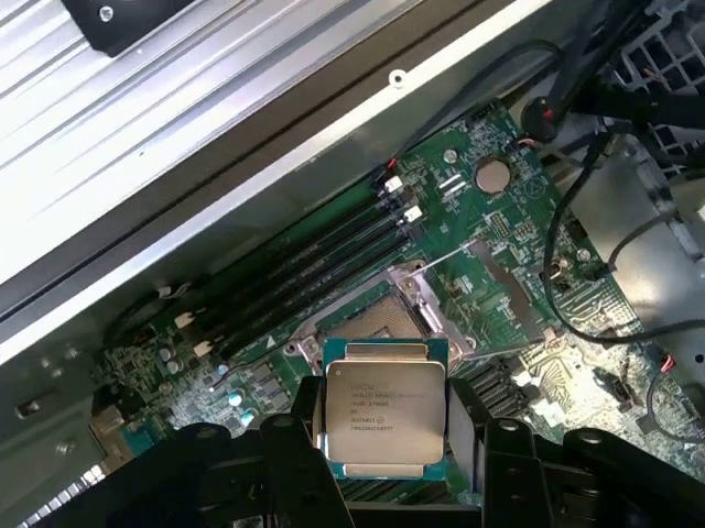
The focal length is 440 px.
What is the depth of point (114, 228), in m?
0.12
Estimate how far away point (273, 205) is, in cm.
19.6
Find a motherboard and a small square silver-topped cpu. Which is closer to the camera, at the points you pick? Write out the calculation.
Motherboard: pixel (426, 252), depth ~ 26.6 cm
Small square silver-topped cpu: pixel (386, 406), depth ~ 14.2 cm
Depths: 14.2 < 26.6
Answer: small square silver-topped cpu
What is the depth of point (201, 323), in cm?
26.6
